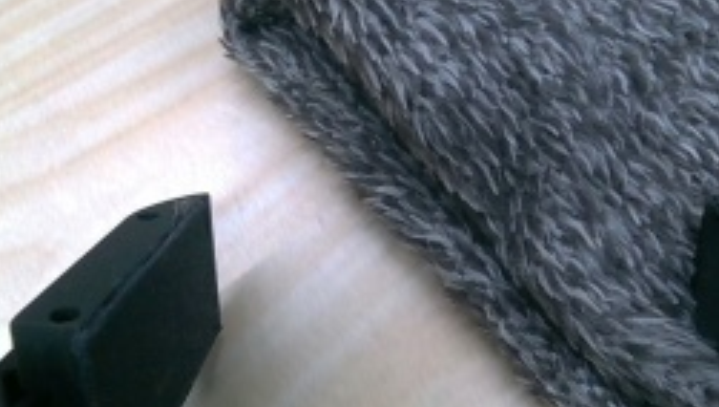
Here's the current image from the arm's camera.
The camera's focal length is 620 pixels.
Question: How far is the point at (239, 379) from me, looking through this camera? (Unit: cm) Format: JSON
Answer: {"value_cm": 10.0}

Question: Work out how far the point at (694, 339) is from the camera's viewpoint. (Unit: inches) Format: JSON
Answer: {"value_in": 3.2}

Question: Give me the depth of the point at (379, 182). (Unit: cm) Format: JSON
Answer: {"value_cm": 9.7}

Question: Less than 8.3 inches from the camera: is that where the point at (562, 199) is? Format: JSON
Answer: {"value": true}

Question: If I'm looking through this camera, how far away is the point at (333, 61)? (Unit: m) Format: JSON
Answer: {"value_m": 0.101}

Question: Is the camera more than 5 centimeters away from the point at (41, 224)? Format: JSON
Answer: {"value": true}

